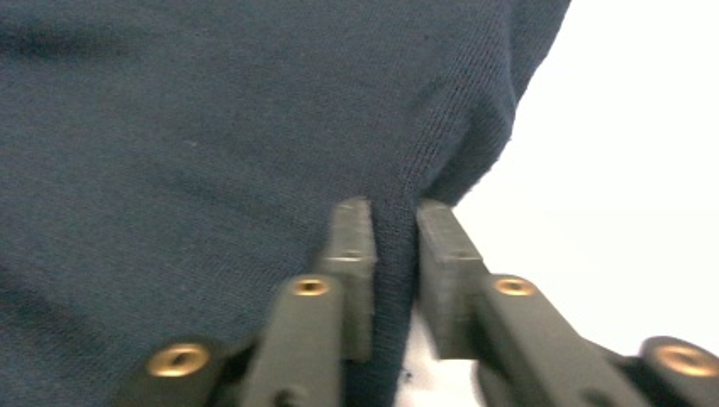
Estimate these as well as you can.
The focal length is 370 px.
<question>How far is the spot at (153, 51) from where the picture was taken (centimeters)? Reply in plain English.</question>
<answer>From the lens, the spot at (153, 51) is about 16.7 cm away.</answer>
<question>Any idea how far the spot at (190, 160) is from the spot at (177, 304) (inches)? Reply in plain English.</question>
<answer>Between the spot at (190, 160) and the spot at (177, 304), the distance is 2.1 in.</answer>
